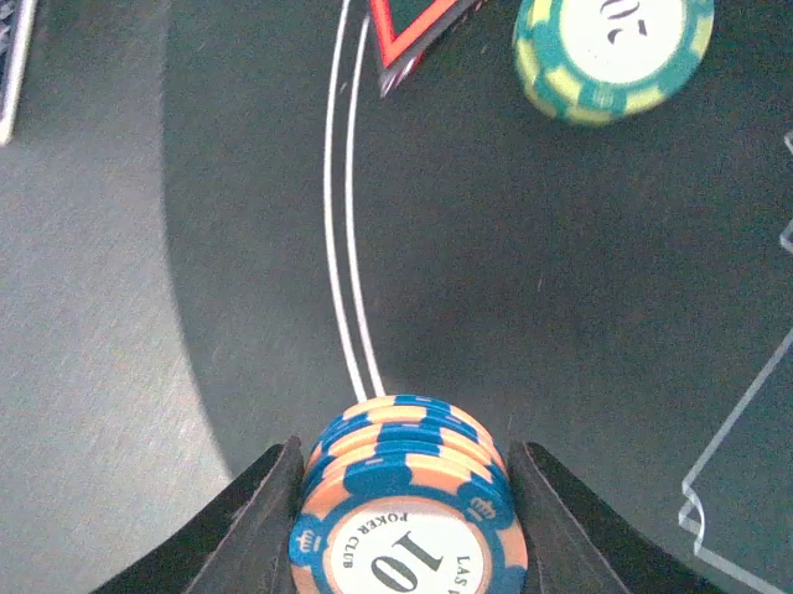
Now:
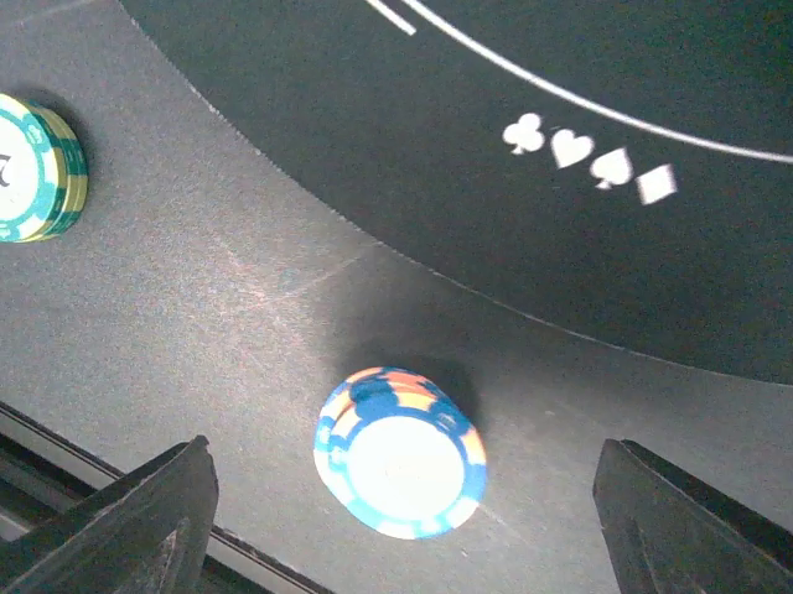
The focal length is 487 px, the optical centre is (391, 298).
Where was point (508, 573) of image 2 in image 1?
out of view
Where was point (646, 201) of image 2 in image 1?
out of view
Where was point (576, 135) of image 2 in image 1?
out of view
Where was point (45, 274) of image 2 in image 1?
out of view
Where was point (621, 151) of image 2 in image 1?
out of view
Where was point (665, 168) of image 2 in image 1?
out of view
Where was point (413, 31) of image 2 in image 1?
out of view
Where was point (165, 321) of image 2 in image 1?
out of view
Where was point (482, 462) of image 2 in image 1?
out of view
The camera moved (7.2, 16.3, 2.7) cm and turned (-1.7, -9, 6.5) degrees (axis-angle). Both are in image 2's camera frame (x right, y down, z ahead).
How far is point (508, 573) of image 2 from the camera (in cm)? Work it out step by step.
In image 1: out of view, so can't triangulate
Estimated depth ≈ 13.9 cm
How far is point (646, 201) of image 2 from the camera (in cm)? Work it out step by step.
In image 1: out of view, so can't triangulate
Estimated depth ≈ 11.3 cm
